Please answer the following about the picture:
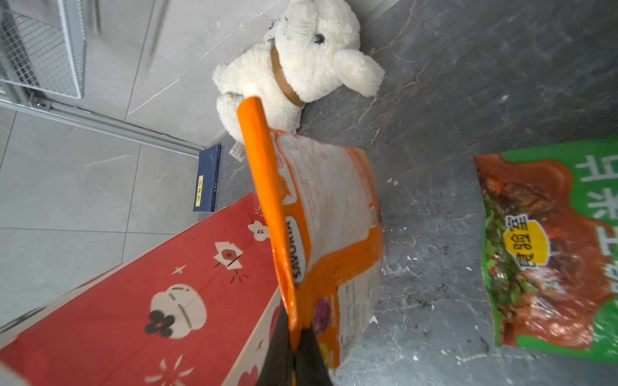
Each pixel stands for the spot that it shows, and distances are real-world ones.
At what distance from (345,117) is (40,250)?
0.77 m

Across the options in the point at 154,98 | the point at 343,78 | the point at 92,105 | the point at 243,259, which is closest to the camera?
the point at 243,259

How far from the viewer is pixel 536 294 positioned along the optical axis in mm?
138

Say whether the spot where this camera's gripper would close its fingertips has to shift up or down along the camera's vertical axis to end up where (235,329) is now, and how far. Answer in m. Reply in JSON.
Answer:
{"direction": "down", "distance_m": 0.048}

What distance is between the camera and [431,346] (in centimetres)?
19.3

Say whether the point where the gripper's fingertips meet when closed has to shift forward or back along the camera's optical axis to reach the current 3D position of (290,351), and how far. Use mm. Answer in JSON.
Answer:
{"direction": "back", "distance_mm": 26}

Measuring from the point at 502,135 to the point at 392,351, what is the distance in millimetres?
210

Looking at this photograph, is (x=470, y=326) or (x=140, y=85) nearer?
(x=470, y=326)

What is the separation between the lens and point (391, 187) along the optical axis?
0.24 m

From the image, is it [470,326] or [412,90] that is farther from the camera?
[412,90]

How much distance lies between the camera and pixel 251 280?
0.689 ft

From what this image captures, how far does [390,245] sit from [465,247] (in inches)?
2.56

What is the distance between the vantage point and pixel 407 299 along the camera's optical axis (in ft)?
0.70

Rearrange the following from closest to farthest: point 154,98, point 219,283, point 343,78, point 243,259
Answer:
point 219,283
point 243,259
point 343,78
point 154,98

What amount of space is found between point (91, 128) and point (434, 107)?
82.9 centimetres

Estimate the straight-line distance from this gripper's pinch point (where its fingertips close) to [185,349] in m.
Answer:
0.10

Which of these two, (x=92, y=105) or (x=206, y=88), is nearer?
(x=206, y=88)

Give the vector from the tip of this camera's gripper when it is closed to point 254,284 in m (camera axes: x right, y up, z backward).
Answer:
(-0.039, -0.032, -0.114)

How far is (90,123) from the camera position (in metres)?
0.61

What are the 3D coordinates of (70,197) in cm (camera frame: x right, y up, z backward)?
(-60.0, -1.1, -57.3)

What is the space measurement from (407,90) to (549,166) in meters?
0.14

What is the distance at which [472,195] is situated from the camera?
187 mm

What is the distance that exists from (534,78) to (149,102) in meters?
0.69

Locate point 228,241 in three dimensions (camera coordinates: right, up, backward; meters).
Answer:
(-0.074, -0.050, -0.237)

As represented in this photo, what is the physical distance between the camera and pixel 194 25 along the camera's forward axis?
13.69 inches

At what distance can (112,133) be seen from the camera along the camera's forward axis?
0.65 meters

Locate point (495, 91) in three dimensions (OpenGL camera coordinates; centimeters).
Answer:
(17.0, 8.2, -18.4)
